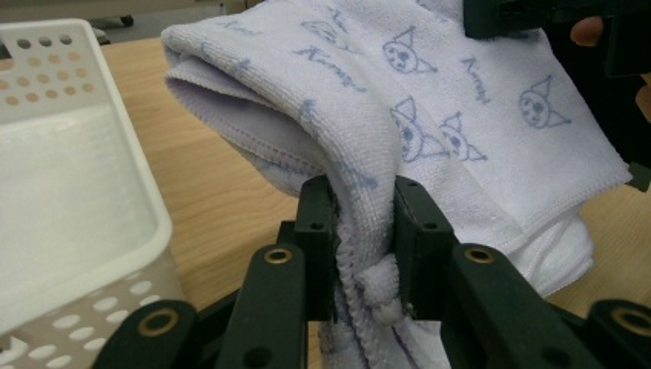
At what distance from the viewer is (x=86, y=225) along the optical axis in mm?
242

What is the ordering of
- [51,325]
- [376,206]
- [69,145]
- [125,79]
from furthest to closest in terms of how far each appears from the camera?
[125,79], [69,145], [51,325], [376,206]

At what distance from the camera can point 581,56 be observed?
18.1 centimetres

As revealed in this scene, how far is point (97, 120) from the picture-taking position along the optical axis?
328 millimetres

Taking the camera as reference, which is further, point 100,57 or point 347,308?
point 100,57

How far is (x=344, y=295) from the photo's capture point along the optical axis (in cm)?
9.3

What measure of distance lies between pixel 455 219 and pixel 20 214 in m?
0.297

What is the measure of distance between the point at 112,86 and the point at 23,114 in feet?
0.538

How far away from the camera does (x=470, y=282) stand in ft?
0.208

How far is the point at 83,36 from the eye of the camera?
0.988 feet

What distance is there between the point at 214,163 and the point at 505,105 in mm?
234

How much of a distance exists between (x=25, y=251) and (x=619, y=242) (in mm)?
449

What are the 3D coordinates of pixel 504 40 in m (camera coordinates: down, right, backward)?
(-0.079, 0.098, -0.182)

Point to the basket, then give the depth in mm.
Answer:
[68,202], 255 mm

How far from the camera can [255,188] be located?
0.932ft

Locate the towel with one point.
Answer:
(430, 116)

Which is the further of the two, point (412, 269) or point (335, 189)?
point (335, 189)

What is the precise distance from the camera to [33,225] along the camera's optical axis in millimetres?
238

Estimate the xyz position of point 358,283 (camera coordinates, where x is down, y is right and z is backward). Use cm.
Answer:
(2.7, 0.9, -9.3)
